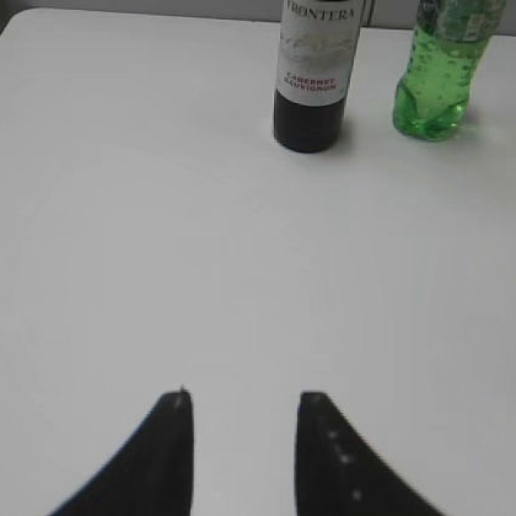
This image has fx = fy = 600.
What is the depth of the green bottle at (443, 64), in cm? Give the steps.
Physical span ≈ 5.5 cm
Edge pixels: (409, 56), (475, 73)
Span in pixels = √((475 - 409)² + (73 - 56)²) = 68 px
Distance = focal length · physical span / span in pixels = 600 · 5.5 / 68 = 48.5 cm
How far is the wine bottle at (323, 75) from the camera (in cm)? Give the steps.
Physical span ≈ 6.0 cm
Edge pixels: (276, 71), (351, 78)
Span in pixels = √((351 - 276)² + (78 - 71)²) = 75 px
Distance = focal length · physical span / span in pixels = 600 · 6.0 / 75 = 48.0 cm
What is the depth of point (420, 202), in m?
0.493
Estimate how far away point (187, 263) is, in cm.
45.1
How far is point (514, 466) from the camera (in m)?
0.349
